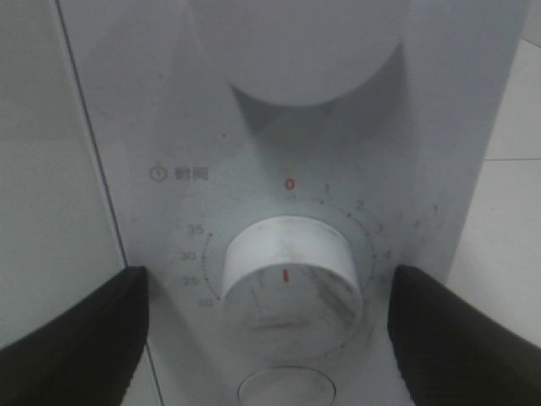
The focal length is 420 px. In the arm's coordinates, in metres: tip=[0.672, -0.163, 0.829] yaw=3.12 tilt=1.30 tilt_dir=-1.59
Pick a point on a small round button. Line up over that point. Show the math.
Small round button: at (284, 391)
Spot straight below the gripper: (271, 296)
Error right in the image ≈ 0.006 m
Error up in the image ≈ 0.000 m
Image right, in the arm's axes = (cos(yaw), sin(yaw)) = (cos(3.12), sin(3.12)) = (-1.000, 0.022)
Image up, in the arm's axes = (-sin(yaw), cos(yaw)) = (-0.022, -1.000)
Move = error right × image right + error up × image up = 0.006 × (-1.000, 0.022) + 0.000 × (-0.022, -1.000) = (-0.006, 0.000) m
Goal = tip + move = (0.672, -0.163) + (-0.006, 0.000) = (0.666, -0.163) m
Length of the move = √((-0.006)² + 0.000²) = 0.006 m
Already lined up (within 0.02 m)? 0.006 < 0.02, so yes
